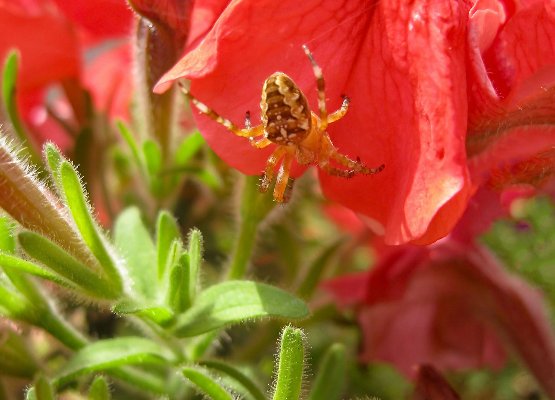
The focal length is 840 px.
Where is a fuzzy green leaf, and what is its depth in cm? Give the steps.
Pixel: (237, 307)
Edge pixels: (178, 318), (300, 300)
Apparent span = sqrt((300 - 178)**2 + (318 - 300)**2) = 123 px
Physical span ~ 1.1 cm
Distance from the camera = focal length * physical span / apparent span = 840 * 1.1 / 123 = 7.5 cm
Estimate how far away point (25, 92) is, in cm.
10.9
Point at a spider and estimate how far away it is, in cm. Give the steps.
Pixel: (292, 130)
Edge pixels: (179, 83), (372, 173)
Apparent span = sqrt((372 - 179)**2 + (173 - 83)**2) = 213 px
Physical span ~ 2.0 cm
Distance from the camera = focal length * physical span / apparent span = 840 * 2.0 / 213 = 7.9 cm
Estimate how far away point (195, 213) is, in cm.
10.8
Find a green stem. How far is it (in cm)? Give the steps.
Pixel: (249, 224)
Edge pixels: (237, 278), (259, 177)
Apparent span = sqrt((259 - 237)**2 + (278 - 177)**2) = 103 px
Physical span ~ 1.1 cm
Distance from the camera = focal length * physical span / apparent span = 840 * 1.1 / 103 = 9.0 cm
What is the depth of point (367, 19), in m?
0.08
